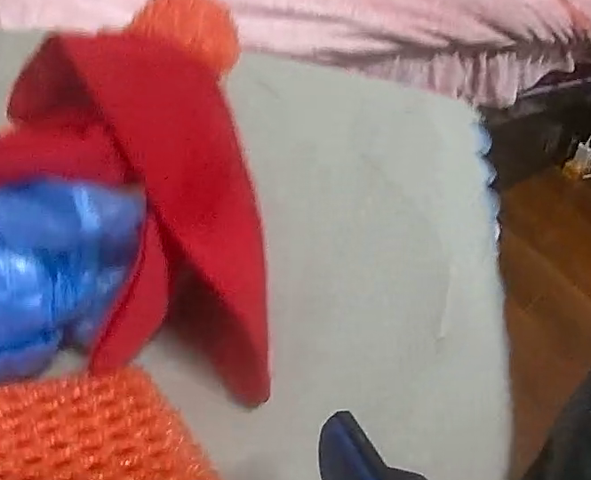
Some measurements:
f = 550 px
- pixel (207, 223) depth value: 16 cm
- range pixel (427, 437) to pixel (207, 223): 10 cm
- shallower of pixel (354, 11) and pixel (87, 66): pixel (87, 66)
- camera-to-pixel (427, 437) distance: 17 cm
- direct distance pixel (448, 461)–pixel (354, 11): 70 cm
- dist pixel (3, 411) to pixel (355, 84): 33 cm
